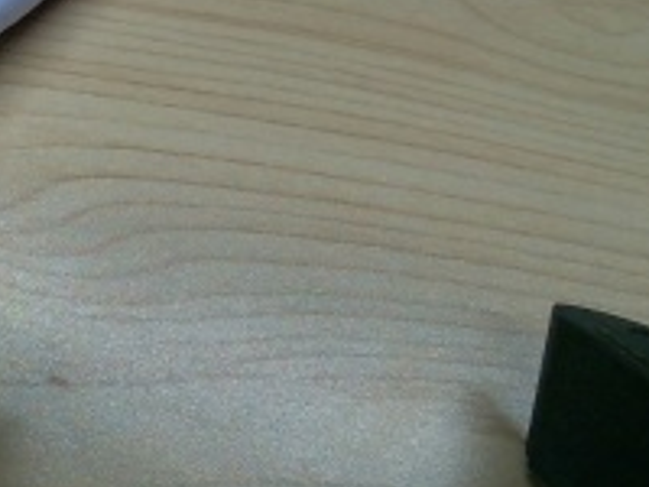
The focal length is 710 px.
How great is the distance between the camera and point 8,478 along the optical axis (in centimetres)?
9.0

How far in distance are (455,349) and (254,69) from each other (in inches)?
2.57

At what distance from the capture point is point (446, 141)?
0.136 metres

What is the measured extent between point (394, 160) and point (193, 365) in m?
0.053

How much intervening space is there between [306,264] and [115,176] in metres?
0.037

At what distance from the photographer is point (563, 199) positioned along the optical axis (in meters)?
0.133

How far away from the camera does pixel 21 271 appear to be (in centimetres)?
10.7

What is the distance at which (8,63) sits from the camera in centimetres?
13.0

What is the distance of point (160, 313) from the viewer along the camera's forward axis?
10.8cm

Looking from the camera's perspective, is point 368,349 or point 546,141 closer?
point 368,349

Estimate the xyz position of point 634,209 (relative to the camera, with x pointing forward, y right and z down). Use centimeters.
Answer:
(13.4, 5.2, -0.5)

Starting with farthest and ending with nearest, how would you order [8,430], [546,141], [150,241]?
[546,141], [150,241], [8,430]

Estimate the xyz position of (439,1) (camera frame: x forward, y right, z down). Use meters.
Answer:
(0.157, 0.023, -0.050)

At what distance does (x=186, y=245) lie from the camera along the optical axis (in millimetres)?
115

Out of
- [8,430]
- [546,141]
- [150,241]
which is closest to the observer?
[8,430]

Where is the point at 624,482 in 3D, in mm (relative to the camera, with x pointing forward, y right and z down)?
(80, 31, 25)

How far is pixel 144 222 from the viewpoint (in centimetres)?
11.6

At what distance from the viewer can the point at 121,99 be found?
130mm

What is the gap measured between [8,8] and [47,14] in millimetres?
17

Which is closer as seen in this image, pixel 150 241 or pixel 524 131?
pixel 150 241

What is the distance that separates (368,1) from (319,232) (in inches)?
2.32
